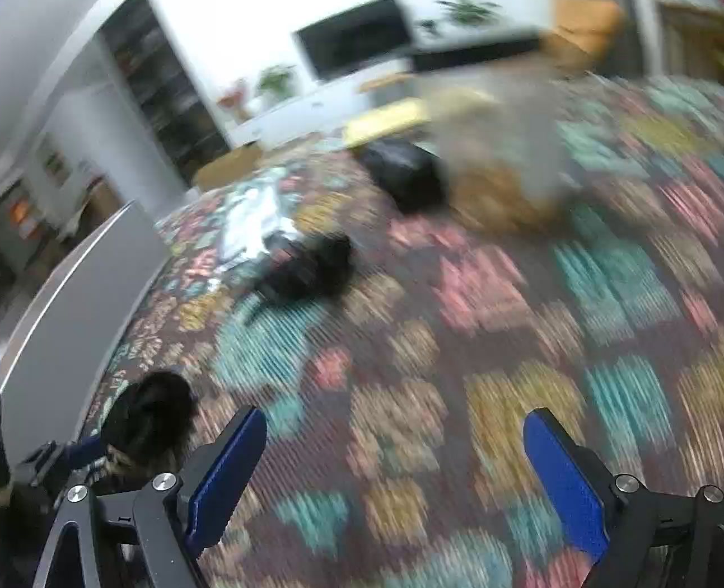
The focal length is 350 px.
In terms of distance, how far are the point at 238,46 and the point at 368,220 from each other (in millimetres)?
3080

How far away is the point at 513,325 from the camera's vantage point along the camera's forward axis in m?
0.150

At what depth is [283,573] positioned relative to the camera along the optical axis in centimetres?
10.6

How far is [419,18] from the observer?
6.442 ft

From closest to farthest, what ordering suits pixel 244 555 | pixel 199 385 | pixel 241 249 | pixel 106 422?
pixel 244 555
pixel 106 422
pixel 199 385
pixel 241 249

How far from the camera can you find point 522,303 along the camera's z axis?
0.513ft

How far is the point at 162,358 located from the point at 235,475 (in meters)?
0.222

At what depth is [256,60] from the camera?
235.7 cm

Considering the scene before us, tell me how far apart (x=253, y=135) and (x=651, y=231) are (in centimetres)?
312.2

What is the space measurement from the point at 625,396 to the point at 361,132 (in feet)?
1.295

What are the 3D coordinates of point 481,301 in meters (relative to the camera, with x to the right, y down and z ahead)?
(0.060, 0.003, 0.168)

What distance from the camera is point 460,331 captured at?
160 millimetres

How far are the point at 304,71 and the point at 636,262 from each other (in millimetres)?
2965

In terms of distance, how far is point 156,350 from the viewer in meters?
0.271

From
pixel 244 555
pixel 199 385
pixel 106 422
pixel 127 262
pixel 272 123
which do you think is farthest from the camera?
pixel 272 123

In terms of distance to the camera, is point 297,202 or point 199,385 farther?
point 297,202

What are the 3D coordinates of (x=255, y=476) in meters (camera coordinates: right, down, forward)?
(-0.053, 0.087, 0.146)

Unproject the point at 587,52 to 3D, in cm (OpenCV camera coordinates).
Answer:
(107.5, -124.1, 113.6)

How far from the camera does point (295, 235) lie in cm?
30.0

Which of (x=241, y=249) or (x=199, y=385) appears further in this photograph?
(x=241, y=249)

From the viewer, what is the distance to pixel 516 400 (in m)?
0.124

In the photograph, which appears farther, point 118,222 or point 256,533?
point 118,222

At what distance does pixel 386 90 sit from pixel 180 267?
7.837 ft
